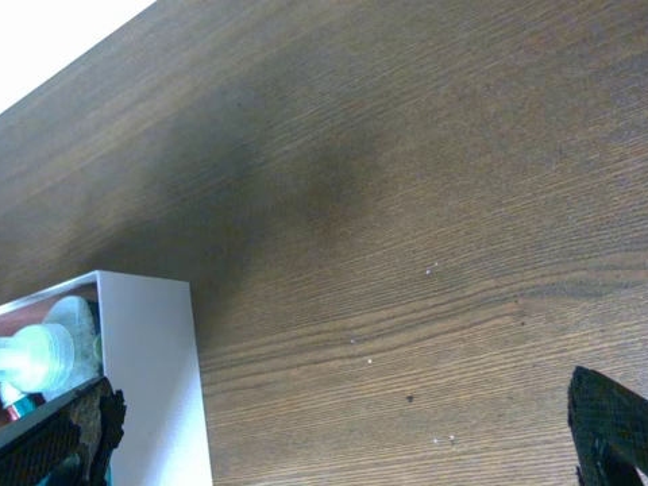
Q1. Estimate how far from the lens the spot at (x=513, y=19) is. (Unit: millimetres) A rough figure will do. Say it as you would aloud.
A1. three hundred two millimetres

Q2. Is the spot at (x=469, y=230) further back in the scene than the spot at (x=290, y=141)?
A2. no

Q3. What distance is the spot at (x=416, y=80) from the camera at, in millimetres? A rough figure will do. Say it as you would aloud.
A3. three hundred twenty-seven millimetres

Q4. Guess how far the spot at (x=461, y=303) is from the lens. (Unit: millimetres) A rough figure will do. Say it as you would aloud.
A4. two hundred eighty-six millimetres

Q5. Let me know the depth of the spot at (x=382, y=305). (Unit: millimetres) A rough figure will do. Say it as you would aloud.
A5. three hundred nine millimetres

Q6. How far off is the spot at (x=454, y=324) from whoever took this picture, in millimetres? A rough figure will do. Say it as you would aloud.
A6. two hundred eighty-five millimetres

